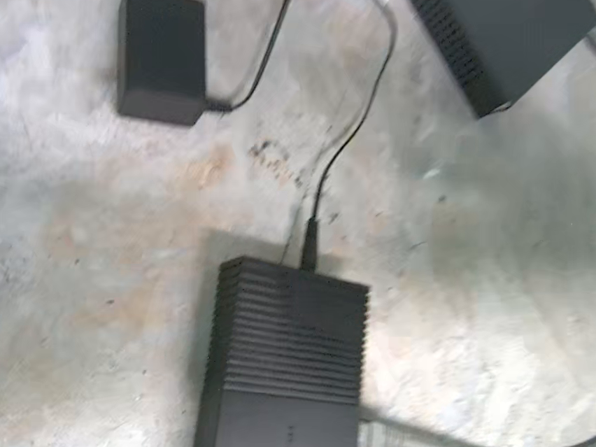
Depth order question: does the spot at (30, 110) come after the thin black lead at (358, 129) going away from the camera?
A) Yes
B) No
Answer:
B) No
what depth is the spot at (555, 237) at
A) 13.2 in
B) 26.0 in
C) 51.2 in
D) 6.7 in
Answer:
A) 13.2 in
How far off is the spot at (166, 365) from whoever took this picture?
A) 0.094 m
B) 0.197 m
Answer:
B) 0.197 m
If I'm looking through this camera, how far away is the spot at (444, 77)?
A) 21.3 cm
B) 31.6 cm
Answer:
B) 31.6 cm
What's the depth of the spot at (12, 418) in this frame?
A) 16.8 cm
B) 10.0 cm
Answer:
A) 16.8 cm
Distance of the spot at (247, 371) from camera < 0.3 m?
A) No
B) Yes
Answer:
B) Yes
